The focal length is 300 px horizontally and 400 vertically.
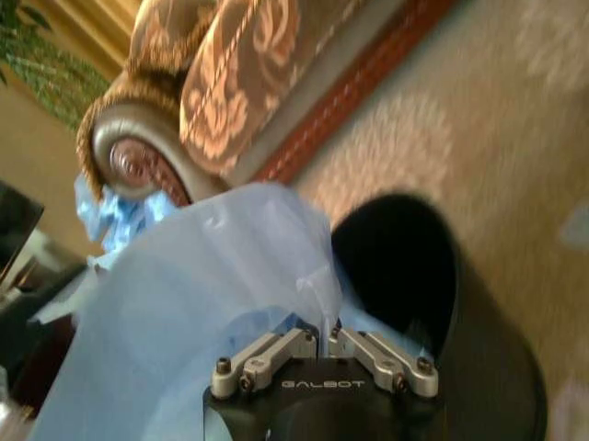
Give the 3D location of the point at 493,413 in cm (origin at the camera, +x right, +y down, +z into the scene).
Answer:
(21.1, 15.1, 31.9)

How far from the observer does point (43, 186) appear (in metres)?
1.948

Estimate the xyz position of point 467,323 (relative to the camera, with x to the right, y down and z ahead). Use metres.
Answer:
(0.153, 0.065, 0.266)

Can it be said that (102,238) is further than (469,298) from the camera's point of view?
Yes

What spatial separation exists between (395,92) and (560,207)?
51.6 centimetres

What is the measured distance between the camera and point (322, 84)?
2.786 feet

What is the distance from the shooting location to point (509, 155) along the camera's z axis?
562 millimetres

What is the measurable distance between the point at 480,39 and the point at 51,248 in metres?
2.411

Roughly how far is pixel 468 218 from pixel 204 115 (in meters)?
0.666

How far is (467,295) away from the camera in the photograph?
0.265 meters

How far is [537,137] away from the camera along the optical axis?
536mm

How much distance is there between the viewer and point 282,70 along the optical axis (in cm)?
74.5

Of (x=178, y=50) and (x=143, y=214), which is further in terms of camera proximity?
(x=143, y=214)

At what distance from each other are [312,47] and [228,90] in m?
0.231

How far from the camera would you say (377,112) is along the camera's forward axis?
2.999ft

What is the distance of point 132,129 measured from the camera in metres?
0.897

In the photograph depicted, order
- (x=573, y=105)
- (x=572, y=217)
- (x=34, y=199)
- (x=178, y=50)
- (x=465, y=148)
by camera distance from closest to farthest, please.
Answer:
(x=572, y=217) < (x=573, y=105) < (x=465, y=148) < (x=178, y=50) < (x=34, y=199)

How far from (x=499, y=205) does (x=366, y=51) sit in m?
0.454

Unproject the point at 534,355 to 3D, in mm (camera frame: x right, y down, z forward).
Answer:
(333, 136, 417)

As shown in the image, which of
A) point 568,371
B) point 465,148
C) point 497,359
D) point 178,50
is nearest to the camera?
point 497,359

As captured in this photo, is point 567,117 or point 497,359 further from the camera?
point 567,117

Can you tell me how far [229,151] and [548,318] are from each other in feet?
2.459

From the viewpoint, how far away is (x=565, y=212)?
46.1 cm
